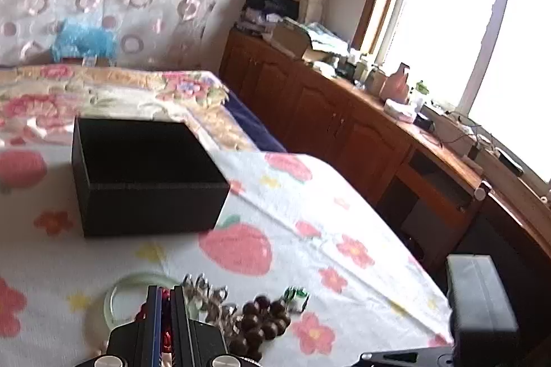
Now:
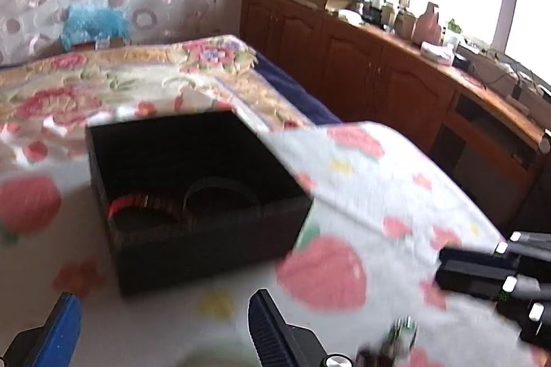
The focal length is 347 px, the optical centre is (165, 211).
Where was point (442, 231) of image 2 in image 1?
[350, 240]
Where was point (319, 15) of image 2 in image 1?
[295, 64]
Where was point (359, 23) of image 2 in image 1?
[331, 75]
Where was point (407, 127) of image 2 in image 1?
[360, 175]
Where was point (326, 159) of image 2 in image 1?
[258, 174]
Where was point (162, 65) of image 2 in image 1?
[140, 89]
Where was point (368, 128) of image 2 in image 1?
[303, 158]
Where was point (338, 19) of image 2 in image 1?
[312, 69]
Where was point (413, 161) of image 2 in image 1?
[338, 188]
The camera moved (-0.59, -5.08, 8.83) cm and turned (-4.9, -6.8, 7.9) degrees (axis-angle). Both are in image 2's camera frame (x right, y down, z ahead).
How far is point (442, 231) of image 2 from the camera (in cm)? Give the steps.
In image 1: (350, 240)
Lens distortion: too large to triangulate
Depth by eye ~ 26.6 cm
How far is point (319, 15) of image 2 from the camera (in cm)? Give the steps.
In image 1: (295, 64)
Lens distortion: too large to triangulate
Depth by eye ~ 141.5 cm
